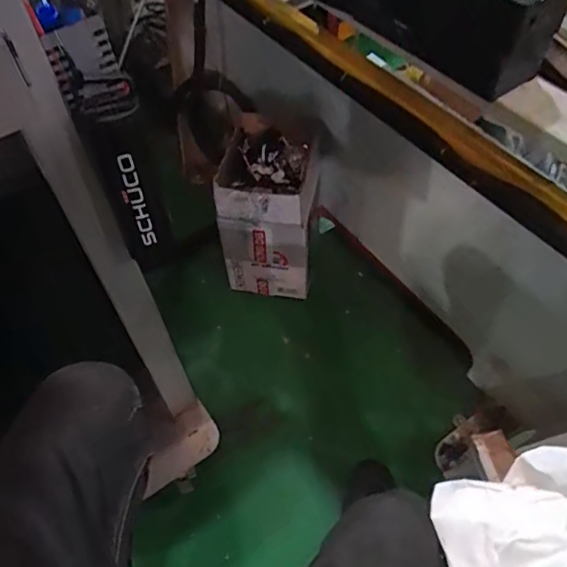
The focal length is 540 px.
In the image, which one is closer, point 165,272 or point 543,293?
point 543,293

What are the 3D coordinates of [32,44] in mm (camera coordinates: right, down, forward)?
(-196, -186, 422)

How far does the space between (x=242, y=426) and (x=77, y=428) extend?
752mm

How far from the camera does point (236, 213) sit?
1.261 m

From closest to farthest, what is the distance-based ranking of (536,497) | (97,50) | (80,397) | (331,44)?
1. (536,497)
2. (80,397)
3. (97,50)
4. (331,44)

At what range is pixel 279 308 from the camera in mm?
1509

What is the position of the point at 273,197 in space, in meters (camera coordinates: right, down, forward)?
(-0.023, -0.187, 1.184)

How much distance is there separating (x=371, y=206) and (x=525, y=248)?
37.4 cm

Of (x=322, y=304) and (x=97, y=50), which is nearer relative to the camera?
(x=97, y=50)

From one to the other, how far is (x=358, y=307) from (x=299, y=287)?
16.7 cm

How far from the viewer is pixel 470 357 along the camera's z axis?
52.16 inches

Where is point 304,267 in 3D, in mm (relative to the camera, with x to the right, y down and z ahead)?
(55, -42, 1393)

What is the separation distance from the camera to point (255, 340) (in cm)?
143.6

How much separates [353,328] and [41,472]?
95.0 centimetres

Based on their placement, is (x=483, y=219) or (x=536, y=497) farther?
(x=483, y=219)

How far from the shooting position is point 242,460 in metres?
1.279

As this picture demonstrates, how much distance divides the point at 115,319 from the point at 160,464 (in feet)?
1.219

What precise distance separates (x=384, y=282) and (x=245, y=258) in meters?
0.372

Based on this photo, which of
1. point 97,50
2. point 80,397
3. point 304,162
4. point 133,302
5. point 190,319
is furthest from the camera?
point 190,319

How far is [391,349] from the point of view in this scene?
1383mm

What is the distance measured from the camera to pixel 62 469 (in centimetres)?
60.5

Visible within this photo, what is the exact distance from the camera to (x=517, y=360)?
1244 mm

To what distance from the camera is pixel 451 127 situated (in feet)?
3.048
